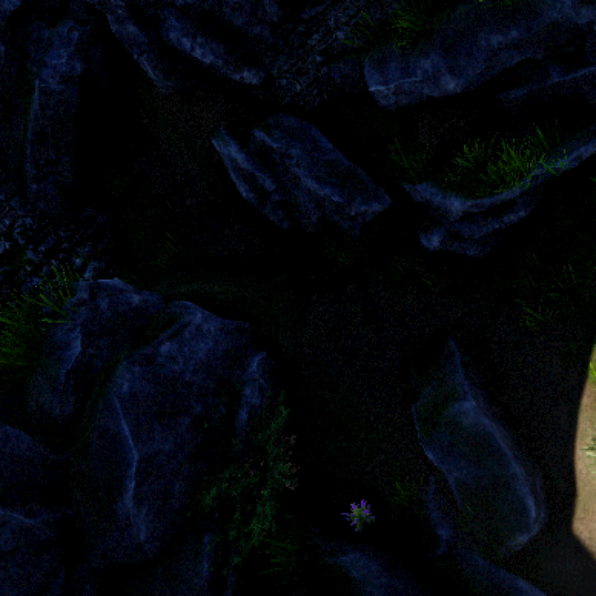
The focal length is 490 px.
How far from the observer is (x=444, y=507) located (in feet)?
23.1

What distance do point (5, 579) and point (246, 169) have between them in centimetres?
851

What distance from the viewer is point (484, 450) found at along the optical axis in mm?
6836

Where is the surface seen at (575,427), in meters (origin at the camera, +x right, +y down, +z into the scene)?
(4.14, 1.94, 6.66)

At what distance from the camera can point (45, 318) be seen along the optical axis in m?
8.72

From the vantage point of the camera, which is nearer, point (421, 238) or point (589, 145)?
point (589, 145)

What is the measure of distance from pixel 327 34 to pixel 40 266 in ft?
27.9

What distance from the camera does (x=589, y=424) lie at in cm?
639

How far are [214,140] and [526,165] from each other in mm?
7378

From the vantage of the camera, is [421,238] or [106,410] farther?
[421,238]

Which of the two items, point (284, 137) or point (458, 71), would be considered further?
point (284, 137)

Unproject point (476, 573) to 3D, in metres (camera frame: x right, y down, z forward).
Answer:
(2.45, 3.77, 6.14)

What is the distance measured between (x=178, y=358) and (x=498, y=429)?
5332 millimetres

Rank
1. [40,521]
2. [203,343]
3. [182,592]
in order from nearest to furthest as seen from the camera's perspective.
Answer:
[182,592] < [40,521] < [203,343]

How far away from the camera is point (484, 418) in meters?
7.19

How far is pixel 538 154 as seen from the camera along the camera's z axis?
23.1 feet

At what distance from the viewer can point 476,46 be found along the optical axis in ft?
23.7

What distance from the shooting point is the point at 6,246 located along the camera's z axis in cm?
1273

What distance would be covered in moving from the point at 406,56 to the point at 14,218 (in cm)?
1025

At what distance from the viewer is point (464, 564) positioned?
6279 mm

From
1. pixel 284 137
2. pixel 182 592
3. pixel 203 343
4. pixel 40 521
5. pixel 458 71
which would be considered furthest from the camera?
pixel 284 137

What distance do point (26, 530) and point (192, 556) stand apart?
2108 mm

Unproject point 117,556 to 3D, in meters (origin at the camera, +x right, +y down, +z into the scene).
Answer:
(-2.43, 3.60, 6.96)
